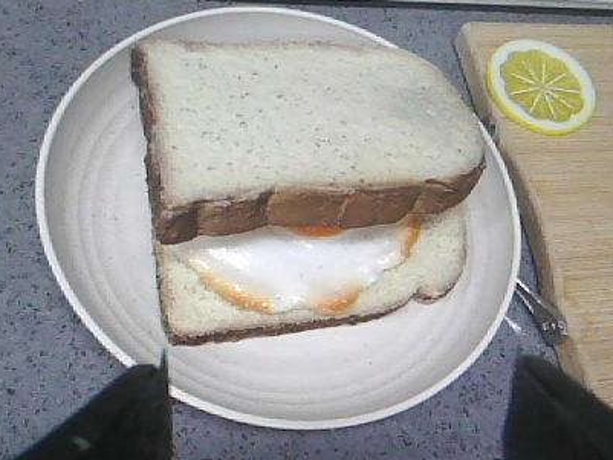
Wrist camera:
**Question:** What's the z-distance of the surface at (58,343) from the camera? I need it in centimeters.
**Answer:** 28.3

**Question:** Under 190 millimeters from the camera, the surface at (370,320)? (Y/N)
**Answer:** N.

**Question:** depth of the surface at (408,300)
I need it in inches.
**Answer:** 12.1

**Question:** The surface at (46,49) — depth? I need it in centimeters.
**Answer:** 34.8

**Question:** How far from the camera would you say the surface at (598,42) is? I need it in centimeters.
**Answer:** 41.3

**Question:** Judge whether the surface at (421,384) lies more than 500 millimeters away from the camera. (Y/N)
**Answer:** N.

